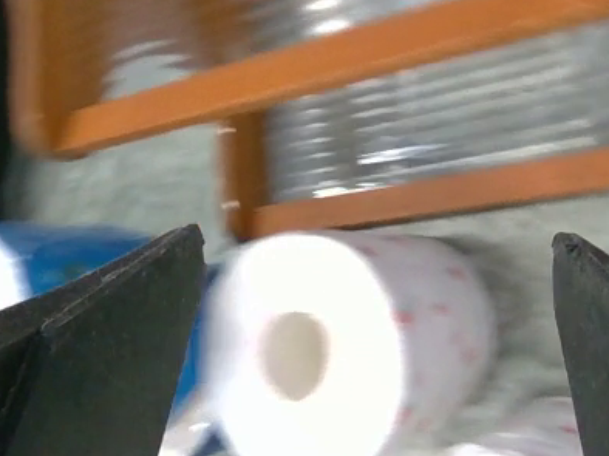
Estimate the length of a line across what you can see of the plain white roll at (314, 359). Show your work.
Physical size ≈ 14.7 cm
Edges: (204, 359), (490, 359)
Apparent size = 490 − 204 = 286 px
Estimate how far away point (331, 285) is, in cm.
29.2
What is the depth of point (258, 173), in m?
0.448
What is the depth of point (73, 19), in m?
0.333
